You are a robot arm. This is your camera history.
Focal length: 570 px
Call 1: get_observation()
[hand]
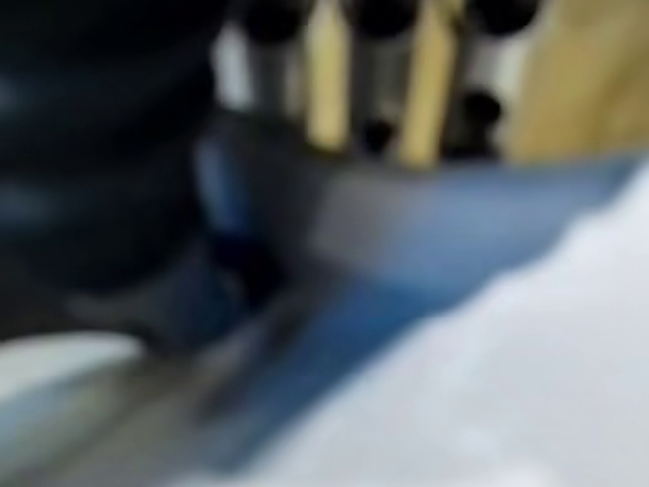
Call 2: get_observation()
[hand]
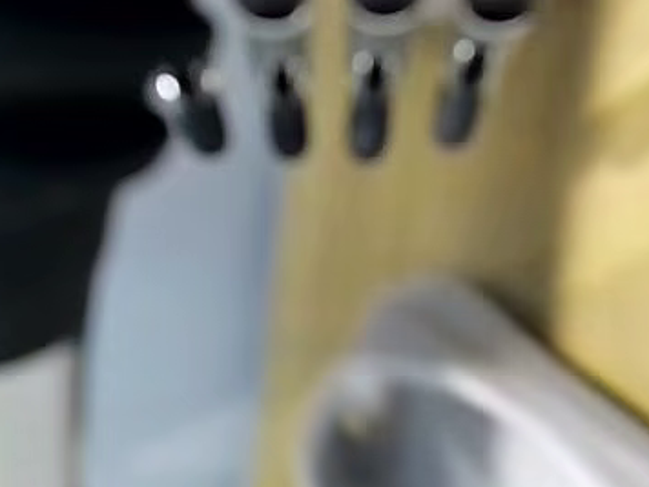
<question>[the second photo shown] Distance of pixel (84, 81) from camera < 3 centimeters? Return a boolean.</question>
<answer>false</answer>
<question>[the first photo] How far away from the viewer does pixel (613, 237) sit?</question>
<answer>about 9.4 centimeters</answer>
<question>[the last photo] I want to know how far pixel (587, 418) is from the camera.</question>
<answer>about 13.7 centimeters</answer>
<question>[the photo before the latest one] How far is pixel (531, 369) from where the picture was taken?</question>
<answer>about 8.8 centimeters</answer>
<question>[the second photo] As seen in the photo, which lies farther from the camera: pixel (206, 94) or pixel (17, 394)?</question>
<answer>pixel (206, 94)</answer>
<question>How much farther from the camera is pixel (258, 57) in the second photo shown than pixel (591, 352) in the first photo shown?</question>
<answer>3.1 centimeters</answer>
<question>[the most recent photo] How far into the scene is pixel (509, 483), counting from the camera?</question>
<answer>about 18.6 centimeters</answer>
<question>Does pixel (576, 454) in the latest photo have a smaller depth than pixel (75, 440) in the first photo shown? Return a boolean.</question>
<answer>false</answer>
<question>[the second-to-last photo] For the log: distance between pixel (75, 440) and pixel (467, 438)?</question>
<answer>about 6.7 centimeters</answer>
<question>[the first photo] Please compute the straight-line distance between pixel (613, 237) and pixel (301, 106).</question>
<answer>about 6.3 centimeters</answer>
